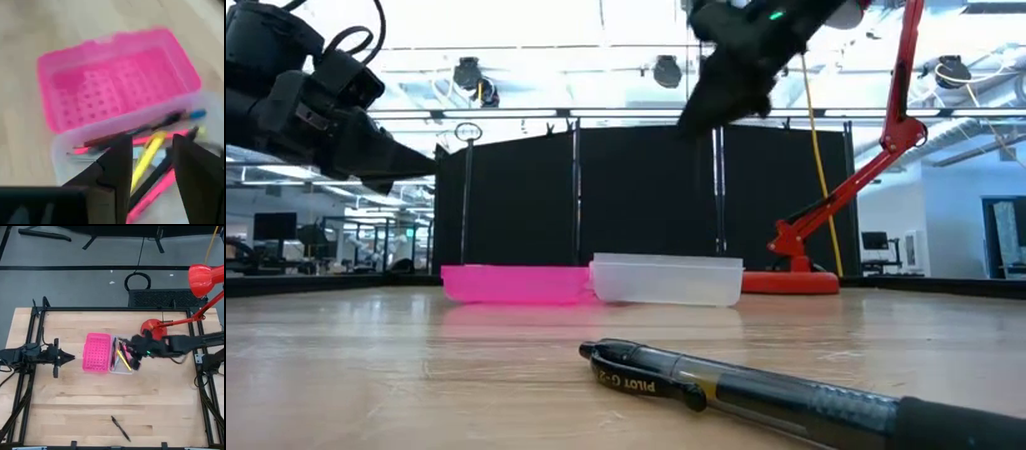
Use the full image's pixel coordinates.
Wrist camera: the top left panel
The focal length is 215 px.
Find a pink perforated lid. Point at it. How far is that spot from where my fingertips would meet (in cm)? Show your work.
Where the fingertips would meet: pixel (151, 142), depth: about 10.9 cm
Pink perforated lid: pixel (117, 85), depth: about 30.9 cm
Ahead = object depth - fingertip depth = 30.9 - 10.9 = 20.0 cm
Right of the fingertips: about -3.0 cm
Down from the fingertips: about -4.8 cm
Straight-line distance = sqrt(ahead^2 + right^2 + down^2) = sqrt(20.0^2 + (-3.0)^2 + (-4.8)^2) = 20.8 cm
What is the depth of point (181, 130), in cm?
26.6
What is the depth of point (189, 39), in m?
0.35
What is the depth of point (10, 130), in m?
0.28
